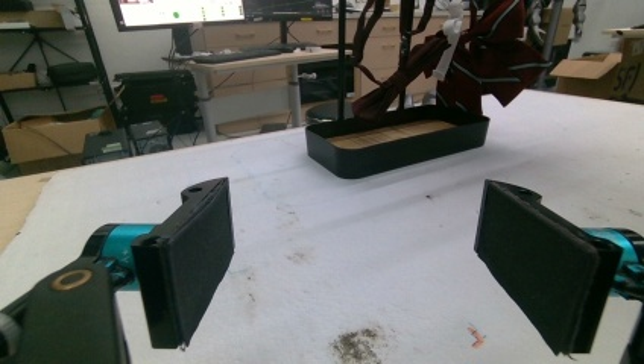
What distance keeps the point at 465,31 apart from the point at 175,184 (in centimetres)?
35.7

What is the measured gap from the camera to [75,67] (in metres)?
2.264

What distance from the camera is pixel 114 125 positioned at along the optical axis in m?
2.205

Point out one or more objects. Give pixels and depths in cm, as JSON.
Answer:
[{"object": "tray", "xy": [394, 149], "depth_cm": 31.9}]

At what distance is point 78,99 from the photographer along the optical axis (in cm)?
248.8

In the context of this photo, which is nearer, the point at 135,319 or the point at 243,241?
the point at 135,319

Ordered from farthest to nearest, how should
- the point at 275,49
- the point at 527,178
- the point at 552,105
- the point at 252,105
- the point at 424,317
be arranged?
the point at 252,105 > the point at 275,49 > the point at 552,105 > the point at 527,178 > the point at 424,317

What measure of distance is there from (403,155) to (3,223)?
13.90 inches

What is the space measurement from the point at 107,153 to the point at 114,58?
171.4 cm

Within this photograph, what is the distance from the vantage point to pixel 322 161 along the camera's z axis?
33.9 cm

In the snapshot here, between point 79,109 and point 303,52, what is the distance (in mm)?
1977

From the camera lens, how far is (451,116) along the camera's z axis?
426 millimetres

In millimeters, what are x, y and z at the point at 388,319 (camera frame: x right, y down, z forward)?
(33, 69, 166)

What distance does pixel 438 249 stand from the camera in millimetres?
215

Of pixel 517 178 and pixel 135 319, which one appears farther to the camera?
pixel 517 178

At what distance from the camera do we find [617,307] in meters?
0.168

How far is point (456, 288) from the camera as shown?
18.3 cm

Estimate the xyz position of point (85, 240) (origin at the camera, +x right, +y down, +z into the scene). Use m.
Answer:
(-0.174, 0.043, 0.241)
